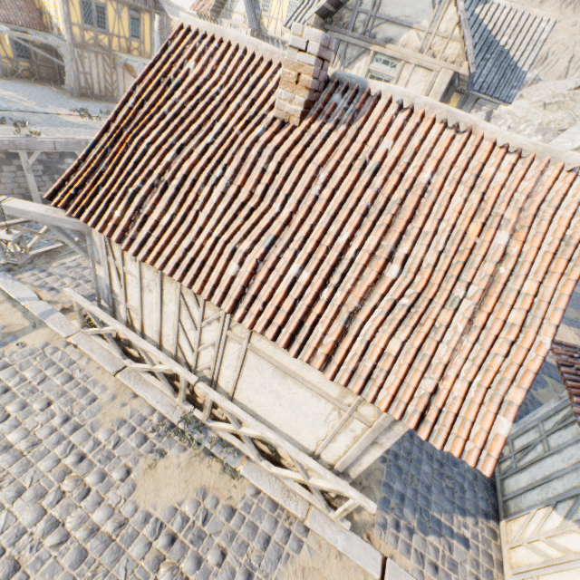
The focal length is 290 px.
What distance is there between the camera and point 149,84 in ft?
17.6

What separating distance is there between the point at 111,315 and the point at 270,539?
5.13 m

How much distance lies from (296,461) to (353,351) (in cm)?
234

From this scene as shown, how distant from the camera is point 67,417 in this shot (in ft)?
17.1

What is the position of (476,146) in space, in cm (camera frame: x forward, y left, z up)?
(423, -272, 210)

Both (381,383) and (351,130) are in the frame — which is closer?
(381,383)

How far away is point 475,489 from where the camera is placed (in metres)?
6.32

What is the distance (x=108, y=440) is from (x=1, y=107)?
64.5 feet

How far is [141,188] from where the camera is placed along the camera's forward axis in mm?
4852

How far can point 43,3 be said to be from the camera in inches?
725

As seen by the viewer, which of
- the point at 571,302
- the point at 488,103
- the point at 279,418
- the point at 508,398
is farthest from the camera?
the point at 571,302

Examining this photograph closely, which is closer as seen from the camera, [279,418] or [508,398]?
[508,398]

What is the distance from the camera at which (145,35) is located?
21219mm

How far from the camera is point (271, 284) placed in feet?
13.7

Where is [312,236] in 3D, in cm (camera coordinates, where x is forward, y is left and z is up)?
(429, -33, 80)

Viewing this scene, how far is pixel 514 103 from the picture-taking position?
4212cm

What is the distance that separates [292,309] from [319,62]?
3667mm

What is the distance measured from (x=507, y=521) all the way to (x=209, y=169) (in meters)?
8.73

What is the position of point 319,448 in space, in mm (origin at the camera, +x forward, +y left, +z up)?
(4801, -488, -2618)

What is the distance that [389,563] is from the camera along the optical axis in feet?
15.9

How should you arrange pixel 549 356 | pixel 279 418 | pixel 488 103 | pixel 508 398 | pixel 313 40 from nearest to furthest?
pixel 508 398
pixel 313 40
pixel 279 418
pixel 549 356
pixel 488 103

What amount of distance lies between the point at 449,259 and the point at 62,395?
7.05 meters

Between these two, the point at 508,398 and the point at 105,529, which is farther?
the point at 105,529
